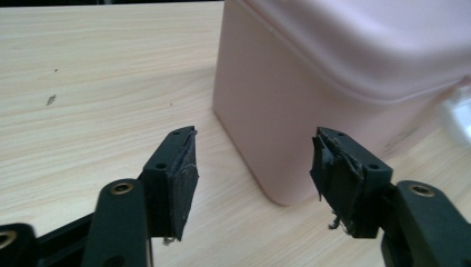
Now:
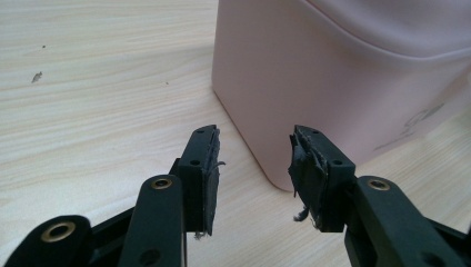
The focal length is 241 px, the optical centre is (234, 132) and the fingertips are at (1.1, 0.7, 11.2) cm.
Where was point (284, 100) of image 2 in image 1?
[280, 124]
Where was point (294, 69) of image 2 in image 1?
[290, 97]
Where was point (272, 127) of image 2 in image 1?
[269, 147]
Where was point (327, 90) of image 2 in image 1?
[318, 117]
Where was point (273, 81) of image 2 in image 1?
[271, 107]
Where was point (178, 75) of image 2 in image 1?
[181, 96]
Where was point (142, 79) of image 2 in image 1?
[148, 101]
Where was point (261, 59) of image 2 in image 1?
[260, 87]
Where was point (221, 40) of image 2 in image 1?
[222, 68]
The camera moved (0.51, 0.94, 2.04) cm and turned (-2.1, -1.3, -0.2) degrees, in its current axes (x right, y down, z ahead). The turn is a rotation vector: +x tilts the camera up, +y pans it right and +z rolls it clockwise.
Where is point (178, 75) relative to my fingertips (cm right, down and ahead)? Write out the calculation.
Match in image 1: (181, 96)
Lens distortion: small
Corrected for the turn = (181, 96) rotated by (2.1, 1.3, 0.2) degrees = (187, 87)
Shift in y = 87 - 75 = 12 px
Pixels from centre = 87 - 132 = -45 px
Depth = (focal length * move down - pixels from centre * move ahead) / shift = (241 * 0.94 - (-45) * 2.04) / 12 = (226.54 - (-91.8)) / 12 = 318.34 / 12 = 26.5 cm
Right of the camera = (x - centre x) * depth / focal length = (178 - 234) * 26.5 / 241 = -6.2 cm
Down from the camera = (y - centre y) * depth / focal length = (75 - 132) * 26.5 / 241 = -6.3 cm
From the fingertips = (right, down, depth) - fingertips = (-6.2, -6.3, 26.5) - (1.1, 0.7, 11.2) = (-7.3, -7.0, 15.3) cm
Between the fingers? no
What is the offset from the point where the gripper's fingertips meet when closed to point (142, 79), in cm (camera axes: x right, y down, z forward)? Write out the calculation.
Match in image 1: (148, 101)
Lens distortion: small
Corrected for the turn = (148, 101) rotated by (2.1, 1.3, 0.2) degrees = (154, 92)
Shift in y = 92 - 79 = 13 px
Pixels from centre = 92 - 132 = -40 px
Depth = (focal length * move down - pixels from centre * move ahead) / shift = (241 * 0.94 - (-40) * 2.04) / 13 = (226.54 - (-81.6)) / 13 = 308.14 / 13 = 23.7 cm
Right of the camera = (x - centre x) * depth / focal length = (142 - 234) * 23.7 / 241 = -9.0 cm
Down from the camera = (y - centre y) * depth / focal length = (79 - 132) * 23.7 / 241 = -5.2 cm
From the fingertips = (right, down, depth) - fingertips = (-9.0, -5.2, 23.7) - (1.1, 0.7, 11.2) = (-10.1, -5.9, 12.5) cm
Between the fingers? no
